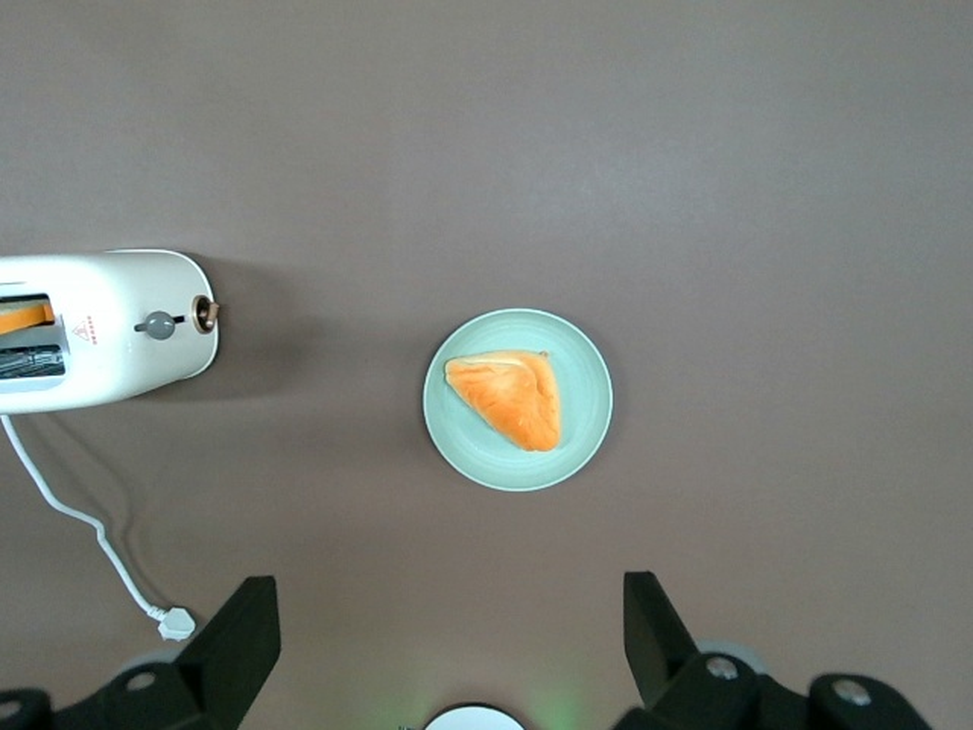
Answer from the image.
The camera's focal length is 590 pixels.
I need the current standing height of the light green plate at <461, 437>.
About 0.6 inches
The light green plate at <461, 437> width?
About 7.8 inches
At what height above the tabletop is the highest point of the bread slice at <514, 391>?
About 1.6 inches
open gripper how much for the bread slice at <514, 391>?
About 3.9 inches
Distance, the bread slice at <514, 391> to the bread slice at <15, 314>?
About 16.7 inches
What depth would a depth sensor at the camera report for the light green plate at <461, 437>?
About 25.0 inches
